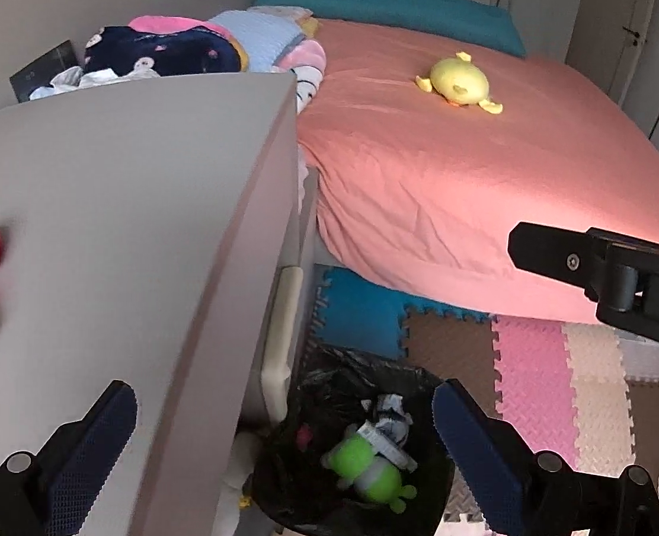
[request] Of the spot at pixel (359, 107) and the black-lined trash bin near (344, 530), which is a longer way from the camera?
[reply] It would be the spot at pixel (359, 107).
[request] Which is farther out, the grey tabletop near (119, 198) or the yellow plush near (460, 85)?
[reply] The yellow plush is deeper.
[request] depth check: the pink bed near (492, 162) beyond the spot at pixel (563, 142)?
[reply] No
[request] How far into the scene is the spot at pixel (402, 85), counting from the camera?
[reply] About 95.6 centimeters.
